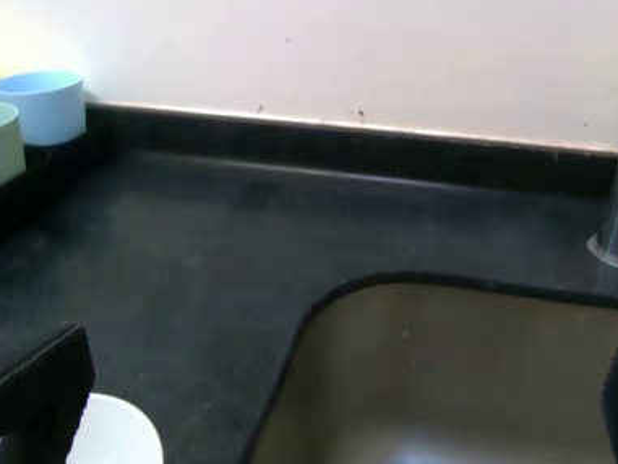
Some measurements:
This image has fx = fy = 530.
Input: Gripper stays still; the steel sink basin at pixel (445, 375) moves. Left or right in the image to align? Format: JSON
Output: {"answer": "left"}
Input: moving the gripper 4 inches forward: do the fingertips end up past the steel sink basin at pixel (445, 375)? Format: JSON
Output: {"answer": false}
